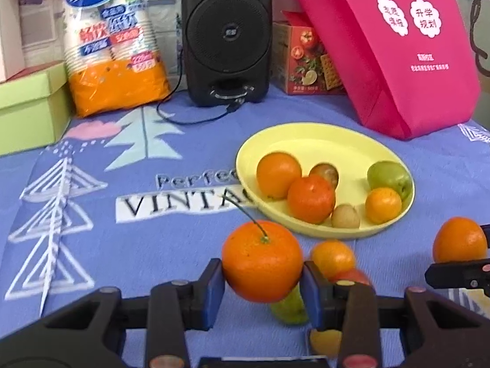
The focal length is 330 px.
Side to side, the width of the large orange at <261, 268> is about 0.035m.
Checking the blue cloth at <138, 158> against the large orange at <261, 268>, the farther from the camera turns out to be the blue cloth.
